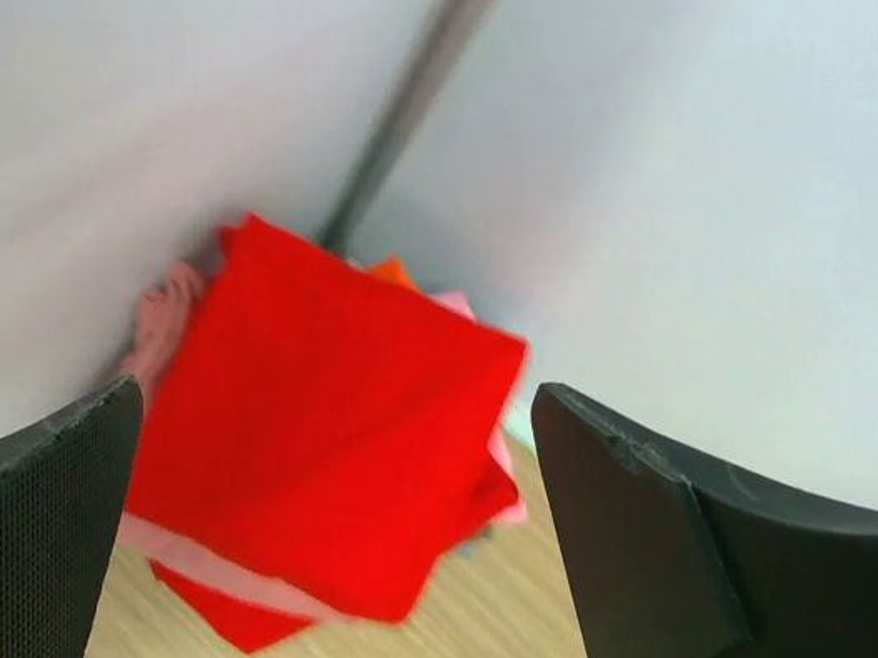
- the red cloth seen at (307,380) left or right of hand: left
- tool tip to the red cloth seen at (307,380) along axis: 16.3cm
